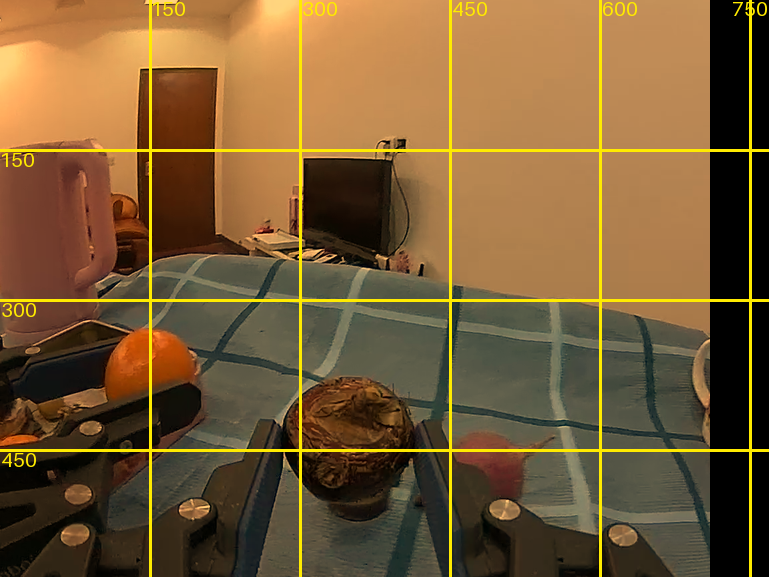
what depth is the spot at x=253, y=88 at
3.27 m
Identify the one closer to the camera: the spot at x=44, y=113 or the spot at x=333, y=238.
the spot at x=333, y=238
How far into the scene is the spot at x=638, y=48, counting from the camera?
0.87 m
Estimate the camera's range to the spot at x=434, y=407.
0.31 m
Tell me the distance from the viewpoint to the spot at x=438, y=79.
1.59 m
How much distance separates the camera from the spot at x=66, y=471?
0.08 m
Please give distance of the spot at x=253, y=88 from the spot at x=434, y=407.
3.64 m
